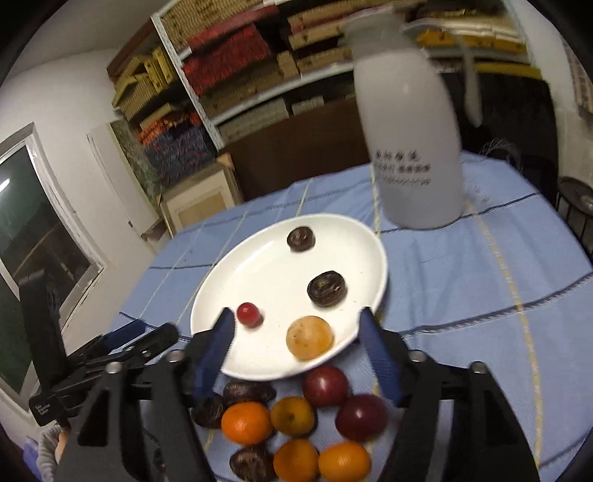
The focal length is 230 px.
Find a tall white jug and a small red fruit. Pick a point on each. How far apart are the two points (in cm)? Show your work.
Tall white jug: at (408, 119), depth ≈ 20.3 cm
Small red fruit: at (248, 313), depth ≈ 25.1 cm
Difference across the image ≈ 28.5 cm
Depth difference = 25.1 − 20.3 = 4.8 cm
Straight-line distance = √(difference across the image² + depth difference²) = √(28.5² + 4.8²) = 28.9 cm
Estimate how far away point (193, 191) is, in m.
1.23
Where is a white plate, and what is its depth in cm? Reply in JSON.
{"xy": [262, 273], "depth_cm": 34.2}
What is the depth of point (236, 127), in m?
1.06
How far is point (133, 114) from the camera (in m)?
1.02
